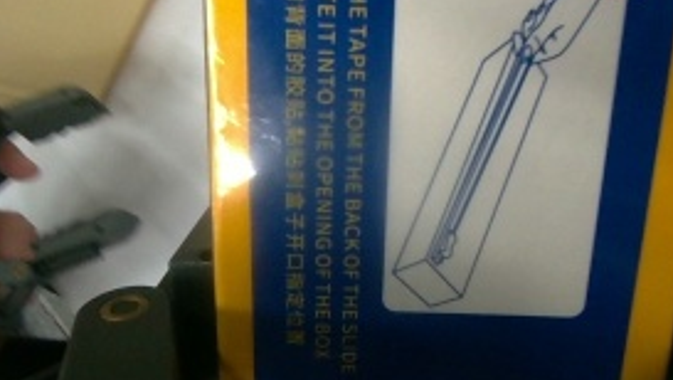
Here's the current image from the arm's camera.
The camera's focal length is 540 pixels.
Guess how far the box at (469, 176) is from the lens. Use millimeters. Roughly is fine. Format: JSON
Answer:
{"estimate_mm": 66}
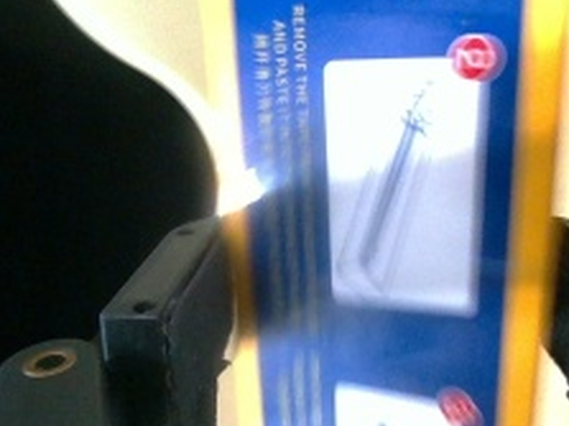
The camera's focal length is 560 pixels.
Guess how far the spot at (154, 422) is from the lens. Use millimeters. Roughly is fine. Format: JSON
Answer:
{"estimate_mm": 73}
